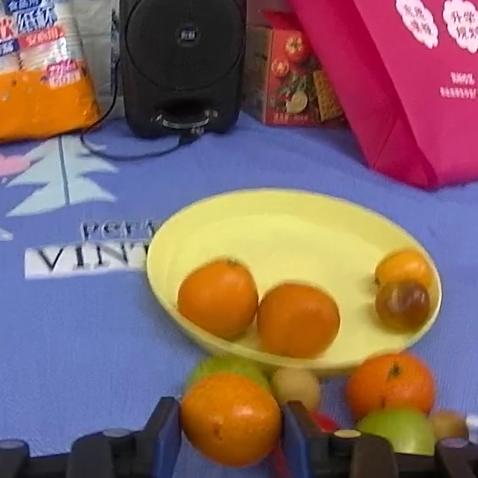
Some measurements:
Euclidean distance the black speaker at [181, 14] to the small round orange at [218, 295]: 33 cm
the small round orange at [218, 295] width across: 4 cm
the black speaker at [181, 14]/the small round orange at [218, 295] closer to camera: the small round orange
